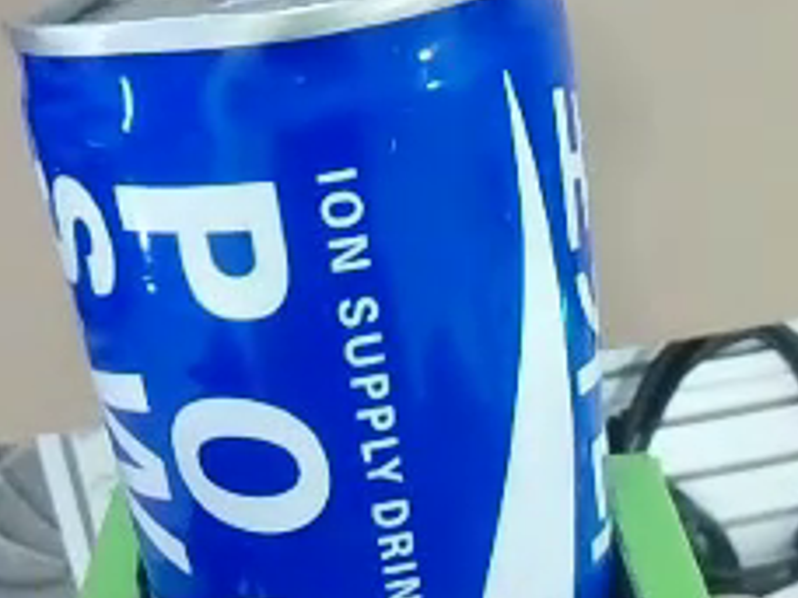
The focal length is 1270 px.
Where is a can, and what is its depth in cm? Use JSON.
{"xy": [302, 127], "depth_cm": 9.6}
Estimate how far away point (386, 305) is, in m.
0.101
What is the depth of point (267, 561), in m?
0.110
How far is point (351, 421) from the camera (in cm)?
10.4
